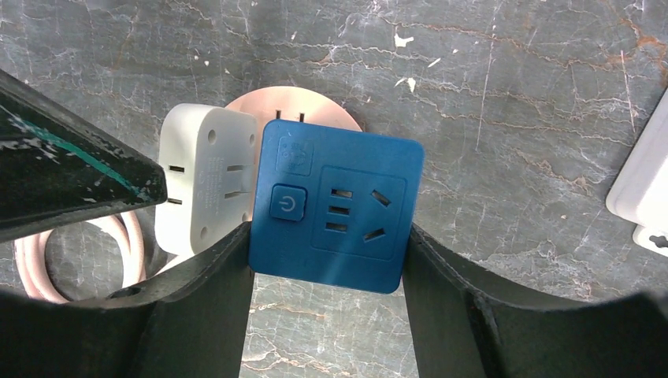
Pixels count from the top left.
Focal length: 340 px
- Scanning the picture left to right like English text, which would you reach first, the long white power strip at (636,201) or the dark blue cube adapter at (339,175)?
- The dark blue cube adapter
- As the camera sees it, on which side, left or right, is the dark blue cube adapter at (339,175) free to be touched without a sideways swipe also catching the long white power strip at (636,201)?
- Left
